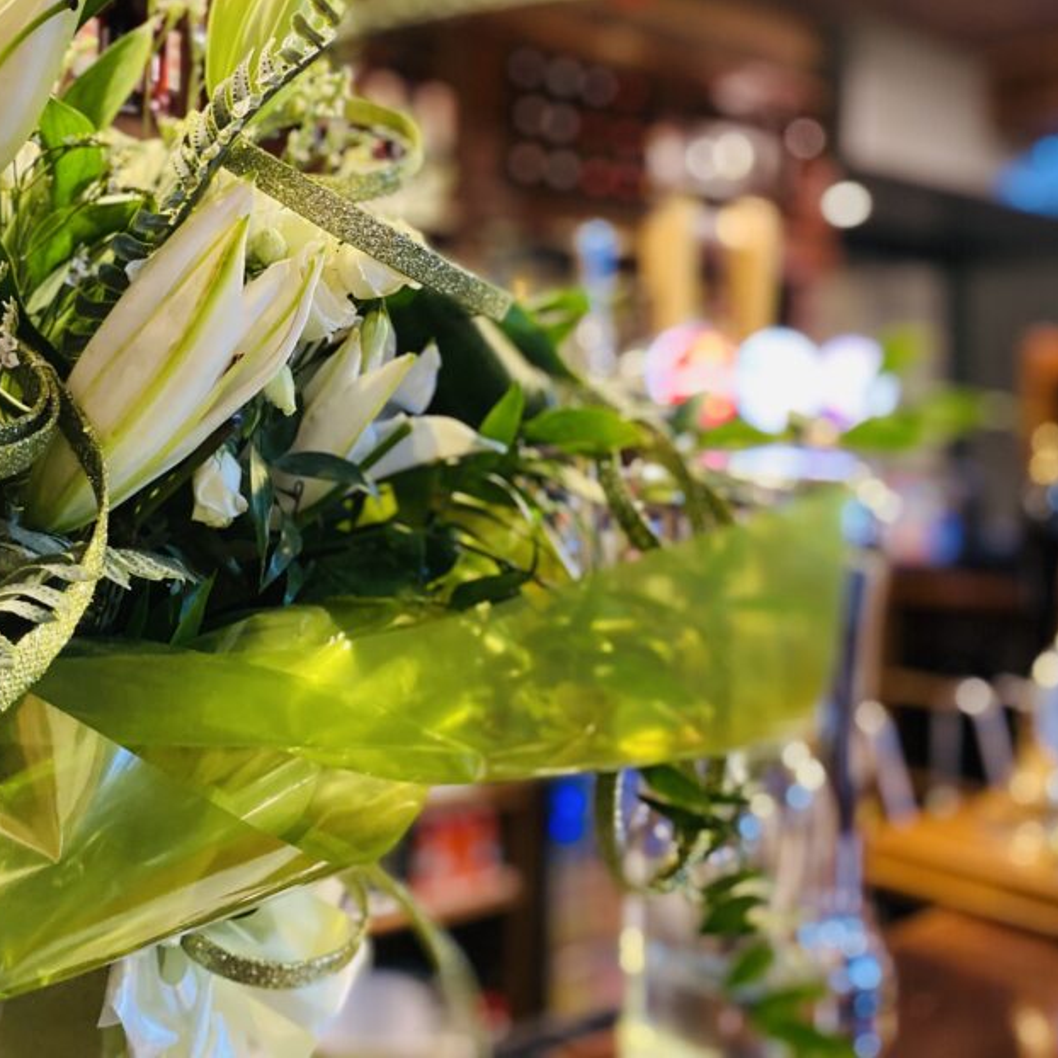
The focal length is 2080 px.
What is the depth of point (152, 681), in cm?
70.2
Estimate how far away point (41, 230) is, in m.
0.766
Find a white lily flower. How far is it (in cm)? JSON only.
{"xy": [176, 356], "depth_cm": 68.0}
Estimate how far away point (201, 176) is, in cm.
69.8
